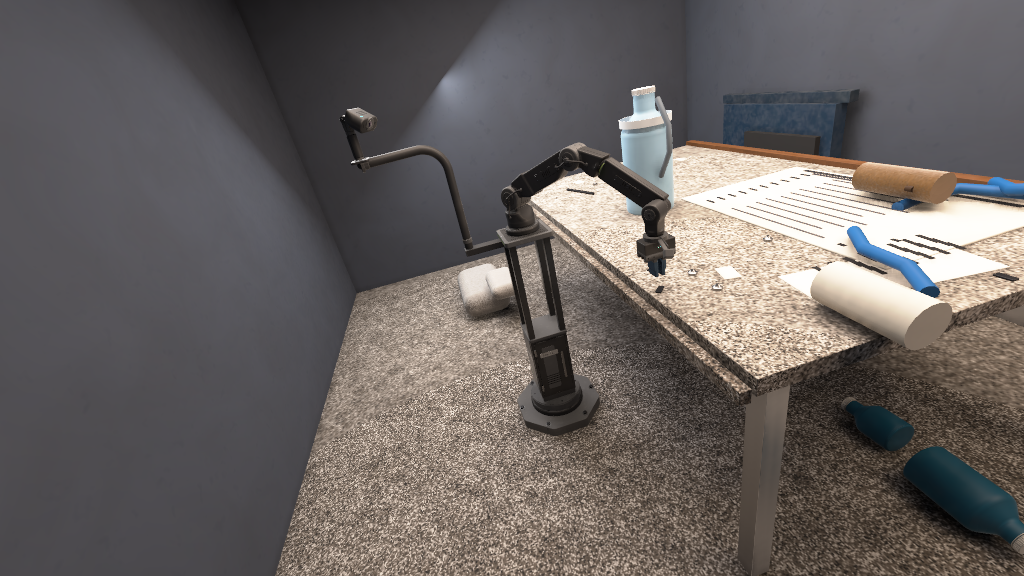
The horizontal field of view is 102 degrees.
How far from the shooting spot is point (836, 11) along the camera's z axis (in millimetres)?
2341

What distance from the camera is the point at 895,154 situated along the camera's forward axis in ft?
7.391

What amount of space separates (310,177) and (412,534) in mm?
2877

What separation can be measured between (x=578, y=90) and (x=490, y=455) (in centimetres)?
307.3

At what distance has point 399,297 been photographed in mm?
3575

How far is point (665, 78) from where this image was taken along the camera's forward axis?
12.136ft

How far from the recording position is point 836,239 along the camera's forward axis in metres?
1.311

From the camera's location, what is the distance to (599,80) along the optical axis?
358.3 cm

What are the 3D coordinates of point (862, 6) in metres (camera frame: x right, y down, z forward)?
(1.863, -1.497, 2.207)

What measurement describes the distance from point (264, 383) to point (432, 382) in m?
0.856

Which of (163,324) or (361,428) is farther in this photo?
(361,428)

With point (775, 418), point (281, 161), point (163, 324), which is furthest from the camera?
point (281, 161)

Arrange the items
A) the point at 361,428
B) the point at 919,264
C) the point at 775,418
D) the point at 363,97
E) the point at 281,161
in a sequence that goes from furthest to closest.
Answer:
the point at 363,97, the point at 281,161, the point at 361,428, the point at 919,264, the point at 775,418

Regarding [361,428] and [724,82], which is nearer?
[361,428]

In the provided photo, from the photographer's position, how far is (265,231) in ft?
7.554

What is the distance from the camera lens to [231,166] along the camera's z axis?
212.4 centimetres

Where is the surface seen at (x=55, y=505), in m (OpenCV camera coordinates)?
(-0.978, 0.466, 0.890)

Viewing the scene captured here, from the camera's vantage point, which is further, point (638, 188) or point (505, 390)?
point (505, 390)

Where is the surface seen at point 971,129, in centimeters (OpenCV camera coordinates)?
(211.8, -73.1, 191.4)

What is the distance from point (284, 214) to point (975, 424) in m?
3.474

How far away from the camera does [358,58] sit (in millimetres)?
3142

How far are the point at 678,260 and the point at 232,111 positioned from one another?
248.2cm

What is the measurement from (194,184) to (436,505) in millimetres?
1672
